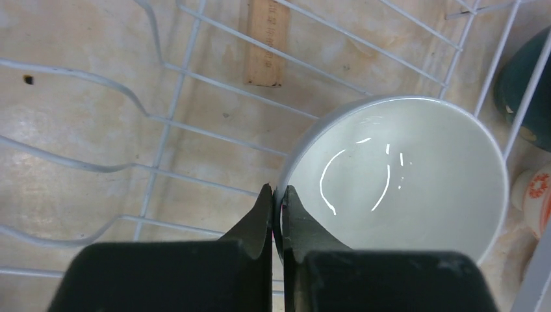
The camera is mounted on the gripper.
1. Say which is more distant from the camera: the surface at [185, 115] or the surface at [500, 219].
The surface at [185, 115], it's more distant.
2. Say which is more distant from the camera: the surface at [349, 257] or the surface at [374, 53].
The surface at [374, 53], it's more distant.
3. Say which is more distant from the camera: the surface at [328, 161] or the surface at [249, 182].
The surface at [249, 182], it's more distant.
